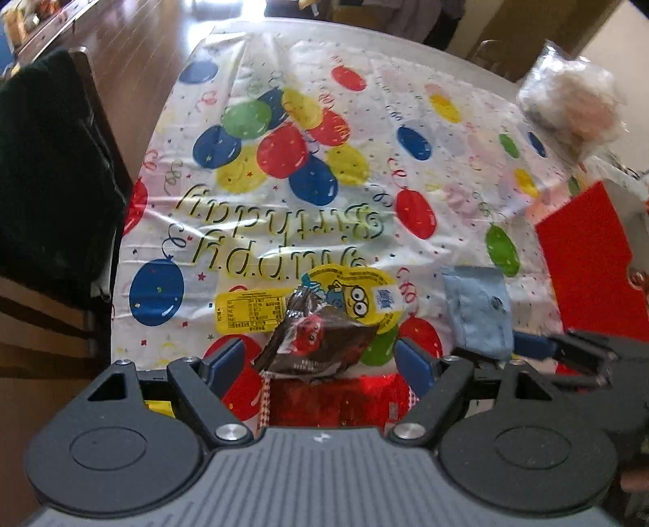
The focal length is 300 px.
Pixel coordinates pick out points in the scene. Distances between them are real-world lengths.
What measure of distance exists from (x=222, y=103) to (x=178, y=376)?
0.253 meters

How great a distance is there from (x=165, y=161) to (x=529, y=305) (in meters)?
0.348

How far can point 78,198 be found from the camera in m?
0.332

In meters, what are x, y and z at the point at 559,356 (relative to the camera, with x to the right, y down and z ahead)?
(0.171, 0.062, 0.161)

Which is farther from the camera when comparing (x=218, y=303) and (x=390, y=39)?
(x=390, y=39)

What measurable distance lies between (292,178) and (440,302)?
148 mm

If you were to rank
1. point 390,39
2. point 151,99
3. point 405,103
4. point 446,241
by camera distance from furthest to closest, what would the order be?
point 151,99, point 390,39, point 405,103, point 446,241

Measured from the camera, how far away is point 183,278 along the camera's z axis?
183 mm

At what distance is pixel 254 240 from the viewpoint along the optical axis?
202mm

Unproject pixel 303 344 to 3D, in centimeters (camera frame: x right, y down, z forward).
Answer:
(-0.9, 3.6, 14.8)

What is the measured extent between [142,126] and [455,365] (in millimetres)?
1509

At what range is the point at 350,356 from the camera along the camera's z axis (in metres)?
0.153

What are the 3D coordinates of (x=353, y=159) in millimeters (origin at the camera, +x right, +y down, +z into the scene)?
(28, -96, 250)

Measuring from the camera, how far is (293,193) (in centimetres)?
22.2

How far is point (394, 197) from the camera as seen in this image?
0.804 feet

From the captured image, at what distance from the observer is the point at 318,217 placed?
21.9 cm

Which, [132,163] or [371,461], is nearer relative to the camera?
[371,461]

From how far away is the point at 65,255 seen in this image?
31.9 centimetres

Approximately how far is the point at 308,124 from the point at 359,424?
0.243m

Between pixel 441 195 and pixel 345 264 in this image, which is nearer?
pixel 345 264

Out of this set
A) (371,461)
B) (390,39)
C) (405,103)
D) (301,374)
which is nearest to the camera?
(371,461)

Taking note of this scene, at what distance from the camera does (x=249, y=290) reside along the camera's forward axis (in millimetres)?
188

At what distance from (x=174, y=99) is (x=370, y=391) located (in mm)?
298
